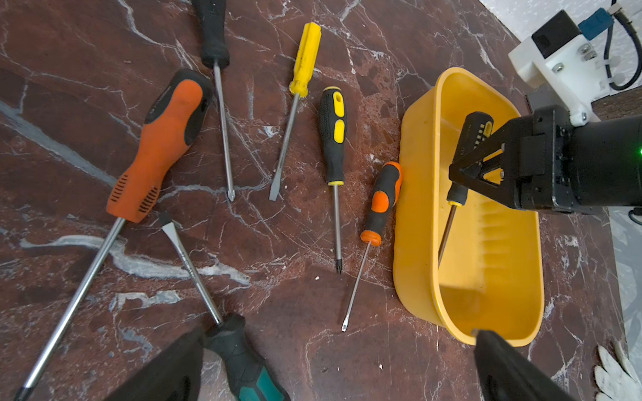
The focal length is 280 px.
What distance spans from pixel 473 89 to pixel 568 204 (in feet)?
0.52

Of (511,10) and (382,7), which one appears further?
(511,10)

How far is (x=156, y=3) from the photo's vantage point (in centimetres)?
21.2

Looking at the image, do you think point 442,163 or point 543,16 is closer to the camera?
point 442,163

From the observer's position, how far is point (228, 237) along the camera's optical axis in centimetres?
21.1

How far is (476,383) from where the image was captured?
0.30 m

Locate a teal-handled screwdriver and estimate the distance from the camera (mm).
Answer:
[256,385], 181 mm

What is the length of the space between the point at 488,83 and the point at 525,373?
462 millimetres

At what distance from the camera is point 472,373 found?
304 millimetres

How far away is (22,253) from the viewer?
16.2cm

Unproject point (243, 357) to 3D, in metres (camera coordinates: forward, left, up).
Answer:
(0.183, 0.049, -0.093)

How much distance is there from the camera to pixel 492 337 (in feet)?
0.28

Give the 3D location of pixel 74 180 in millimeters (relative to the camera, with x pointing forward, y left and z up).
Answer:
(176, 148, 12)

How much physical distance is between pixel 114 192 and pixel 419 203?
22.4 centimetres

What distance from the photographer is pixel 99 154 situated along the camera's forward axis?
18.4 centimetres

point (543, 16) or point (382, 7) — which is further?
point (543, 16)

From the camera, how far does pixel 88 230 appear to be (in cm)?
17.6

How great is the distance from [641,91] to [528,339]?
17.03 inches
